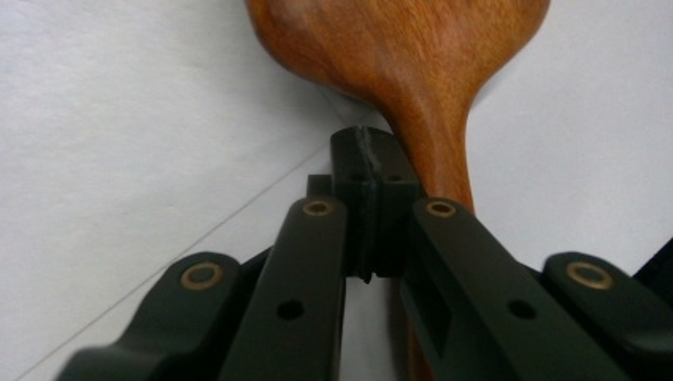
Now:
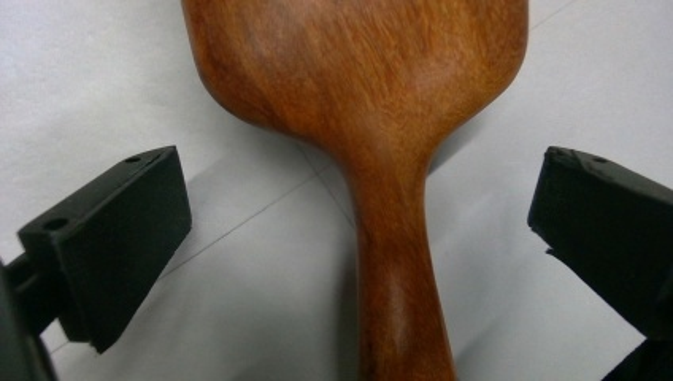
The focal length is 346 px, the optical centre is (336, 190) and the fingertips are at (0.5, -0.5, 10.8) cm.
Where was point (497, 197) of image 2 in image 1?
[513, 145]
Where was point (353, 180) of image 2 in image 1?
[404, 127]
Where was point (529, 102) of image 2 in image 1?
[541, 55]
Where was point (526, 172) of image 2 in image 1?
[538, 121]
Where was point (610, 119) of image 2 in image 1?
[613, 69]
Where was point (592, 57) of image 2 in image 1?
[599, 9]
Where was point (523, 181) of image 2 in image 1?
[535, 129]
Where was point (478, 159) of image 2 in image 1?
[496, 111]
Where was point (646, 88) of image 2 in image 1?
[647, 37]
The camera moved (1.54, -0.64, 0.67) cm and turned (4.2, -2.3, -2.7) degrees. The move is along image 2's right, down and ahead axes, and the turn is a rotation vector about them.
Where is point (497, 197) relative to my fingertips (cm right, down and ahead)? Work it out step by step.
Match in image 1: (513, 145)
Lens distortion: small
With the camera's turn undone = (513, 145) rotated by (-4.2, 2.3, 2.7) degrees = (531, 179)
Shift in x = 531 − 497 = 34 px
Pixels from centre = 531 − 336 = 195 px
Depth = (focal length × move right − pixels from centre × move ahead) / shift = (346 × 1.54 − 195 × 0.67) / 34 = (532.84 − 130.65) / 34 = 402.19 / 34 = 11.8 cm
Right of the camera = (x − centre x) × depth / focal length = (497 − 336) × 11.8 / 346 = 5.5 cm
Down from the camera = (y − centre y) × depth / focal length = (197 − 190) × 11.8 / 346 = 0.2 cm
Offset = (right, down, depth) − fingertips = (5.5, 0.2, 11.8) − (0.5, -0.5, 10.8) = (5.0, 0.7, 1.0) cm
Would closing now pinch that exact spot? no
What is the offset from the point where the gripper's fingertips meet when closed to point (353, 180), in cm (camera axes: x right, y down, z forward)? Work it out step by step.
Match in image 1: (404, 127)
Lens distortion: small
With the camera's turn undone = (404, 127) rotated by (-4.2, 2.3, 2.7) degrees = (420, 156)
Shift in x = 420 − 353 = 67 px
Pixels from centre = 420 − 336 = 84 px
Depth = (focal length × move right − pixels from centre × move ahead) / shift = (346 × 1.54 − 84 × 0.67) / 67 = (532.84 − 56.28) / 67 = 476.56 / 67 = 7.1 cm
Right of the camera = (x − centre x) × depth / focal length = (353 − 336) × 7.1 / 346 = 0.3 cm
Down from the camera = (y − centre y) × depth / focal length = (180 − 190) × 7.1 / 346 = -0.2 cm
Offset = (right, down, depth) − fingertips = (0.3, -0.2, 7.1) − (0.5, -0.5, 10.8) = (-0.2, 0.3, -3.7) cm
Would closing now pinch that exact spot? maybe
